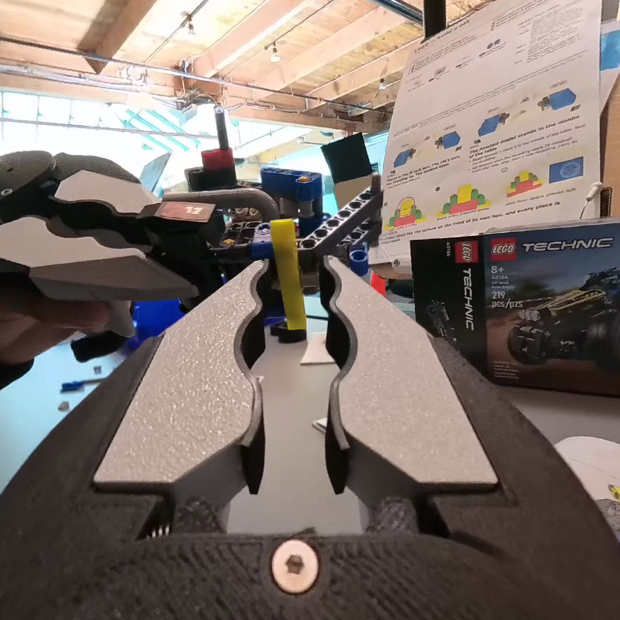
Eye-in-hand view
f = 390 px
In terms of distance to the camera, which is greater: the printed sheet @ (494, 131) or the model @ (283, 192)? the printed sheet
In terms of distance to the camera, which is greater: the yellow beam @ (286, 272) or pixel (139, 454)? the yellow beam @ (286, 272)
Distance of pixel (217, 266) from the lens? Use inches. 5.9 inches
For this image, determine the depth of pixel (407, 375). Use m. 0.085 meters
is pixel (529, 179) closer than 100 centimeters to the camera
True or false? true
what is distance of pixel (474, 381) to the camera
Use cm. 8.4 centimeters
